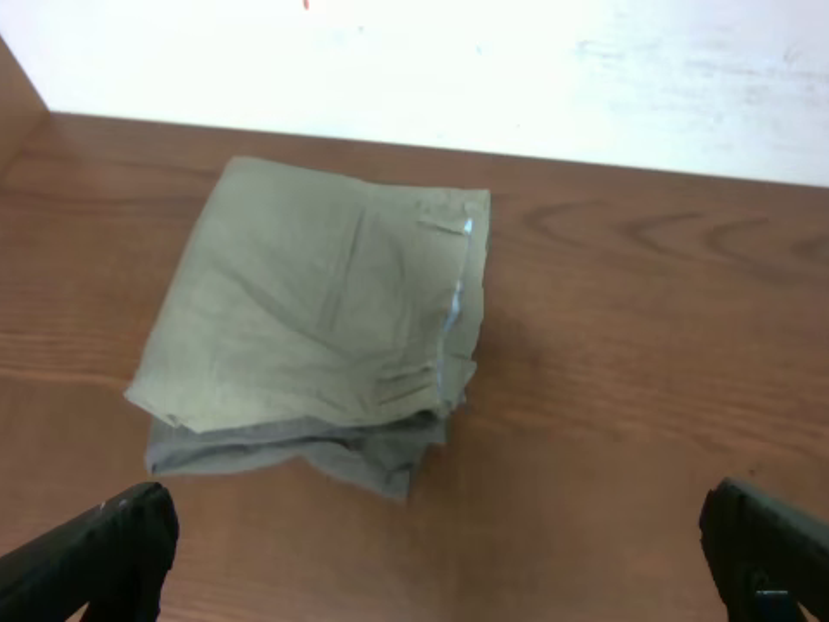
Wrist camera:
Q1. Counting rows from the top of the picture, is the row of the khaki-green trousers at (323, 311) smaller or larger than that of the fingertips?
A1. smaller

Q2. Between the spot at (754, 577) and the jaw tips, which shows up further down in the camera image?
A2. the spot at (754, 577)

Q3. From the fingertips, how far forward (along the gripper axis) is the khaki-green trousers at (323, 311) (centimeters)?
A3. 38.1

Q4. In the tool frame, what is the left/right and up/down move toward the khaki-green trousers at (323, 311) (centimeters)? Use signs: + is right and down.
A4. (-10.5, 14.9)

